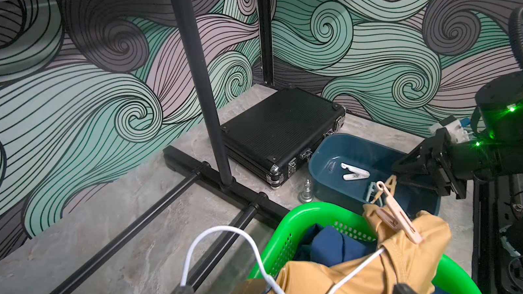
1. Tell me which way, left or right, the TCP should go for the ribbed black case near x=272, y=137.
Left
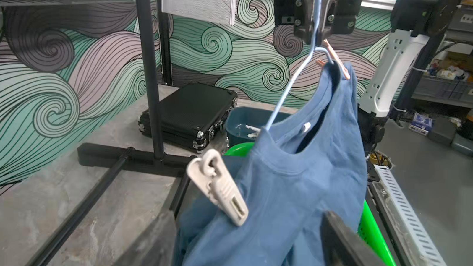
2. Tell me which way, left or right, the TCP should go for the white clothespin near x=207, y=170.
Left
